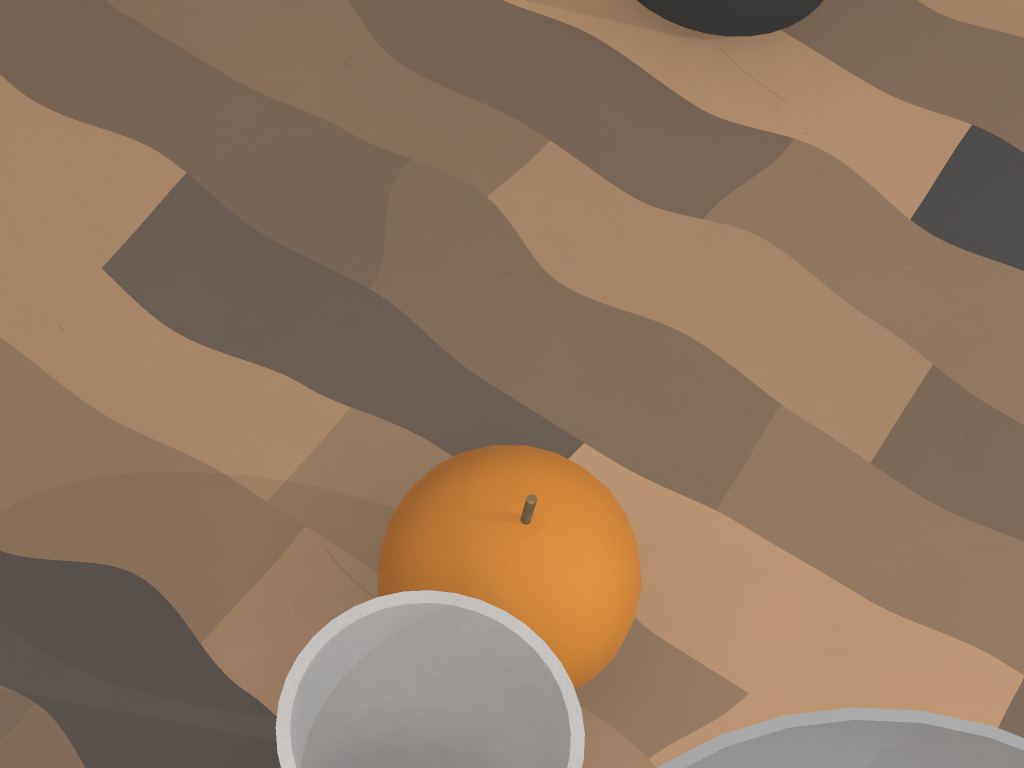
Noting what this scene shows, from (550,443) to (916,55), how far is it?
0.598 feet

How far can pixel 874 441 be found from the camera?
0.636 metres

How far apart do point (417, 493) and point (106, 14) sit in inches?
7.93

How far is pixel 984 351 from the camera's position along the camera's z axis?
65.6 centimetres

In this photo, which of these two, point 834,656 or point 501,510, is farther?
point 834,656

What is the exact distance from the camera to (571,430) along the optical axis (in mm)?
625

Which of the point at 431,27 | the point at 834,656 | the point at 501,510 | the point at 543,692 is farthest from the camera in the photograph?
the point at 431,27

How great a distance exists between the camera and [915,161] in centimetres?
68.8

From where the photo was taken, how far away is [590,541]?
0.546 meters

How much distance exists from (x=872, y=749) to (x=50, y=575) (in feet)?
0.676

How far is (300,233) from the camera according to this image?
64.6 cm

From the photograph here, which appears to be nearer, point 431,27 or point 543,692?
point 543,692

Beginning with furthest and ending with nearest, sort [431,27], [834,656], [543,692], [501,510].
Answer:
[431,27] → [834,656] → [501,510] → [543,692]

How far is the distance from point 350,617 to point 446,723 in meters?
0.054

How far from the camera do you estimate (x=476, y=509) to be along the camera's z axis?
21.42 inches

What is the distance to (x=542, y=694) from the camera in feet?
1.675

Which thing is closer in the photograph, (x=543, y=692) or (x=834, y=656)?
(x=543, y=692)

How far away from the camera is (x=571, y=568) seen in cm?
54.1

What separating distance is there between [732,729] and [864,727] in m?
0.065

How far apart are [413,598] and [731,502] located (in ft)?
0.453

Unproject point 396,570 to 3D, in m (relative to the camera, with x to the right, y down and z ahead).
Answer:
(-0.027, 0.044, 0.550)

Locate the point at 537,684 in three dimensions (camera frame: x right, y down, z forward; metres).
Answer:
(0.006, 0.065, 0.511)

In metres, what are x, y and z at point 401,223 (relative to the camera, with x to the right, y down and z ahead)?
(-0.031, -0.045, 0.652)
